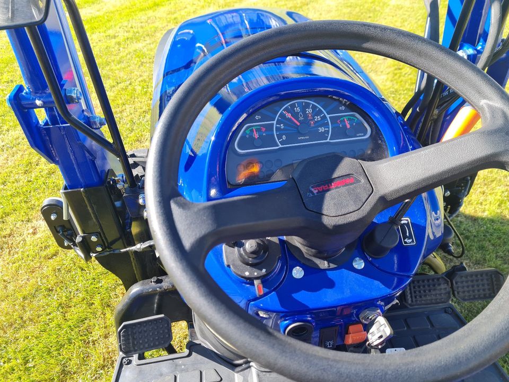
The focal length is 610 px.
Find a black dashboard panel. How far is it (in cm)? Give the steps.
Location: (299, 137)
Edges: (227, 153), (374, 121)
Span in the image = sqrt((374 - 227)^2 + (153 - 121)^2) = 150 px
Real span ≈ 24.4 cm
Distance from the camera = focal length * real span / span in the image = 610 * 24.4 / 150 = 99.2 cm
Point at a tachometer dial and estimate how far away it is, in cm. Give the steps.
Location: (301, 123)
Edges: (274, 127), (330, 121)
Span in the image = sqrt((330 - 274)^2 + (127 - 121)^2) = 56 px
Real span ≈ 9.1 cm
Distance from the camera = focal length * real span / span in the image = 610 * 9.1 / 56 = 99.1 cm
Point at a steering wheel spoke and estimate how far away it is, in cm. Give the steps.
Location: (238, 218)
Edges: (176, 227), (315, 214)
Span in the image = sqrt((315 - 176)^2 + (227 - 214)^2) = 140 px
Real span ≈ 16.1 cm
Distance from the camera = focal length * real span / span in the image = 610 * 16.1 / 140 = 70.2 cm
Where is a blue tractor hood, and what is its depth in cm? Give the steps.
Location: (226, 34)
Edges: (156, 54), (348, 54)
Span in the image = 348 - 156 = 192 px
Real span ≈ 39.0 cm
Distance from the camera = focal length * real span / span in the image = 610 * 39.0 / 192 = 123.9 cm
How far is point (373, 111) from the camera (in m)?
0.98
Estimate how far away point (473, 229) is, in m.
1.59
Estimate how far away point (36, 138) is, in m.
0.98
